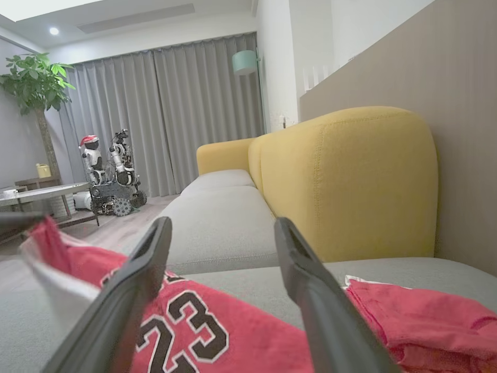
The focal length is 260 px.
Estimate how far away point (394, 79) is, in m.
0.74
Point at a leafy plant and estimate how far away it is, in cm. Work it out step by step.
Pixel: (34, 82)
Opposite edges: (28, 54), (35, 110)
Size in the image = √((35 − 28)² + (110 − 54)²) = 56 px
Real size ≈ 60.1 cm
Distance = focal length × real size / size in the image = 260 × 60.1 / 56 = 279.0 cm
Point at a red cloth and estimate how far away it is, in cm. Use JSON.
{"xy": [442, 334], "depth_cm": 23.7}
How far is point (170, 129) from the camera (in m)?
3.76
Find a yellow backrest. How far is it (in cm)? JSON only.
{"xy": [347, 168], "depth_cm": 59.0}
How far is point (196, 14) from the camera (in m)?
3.36
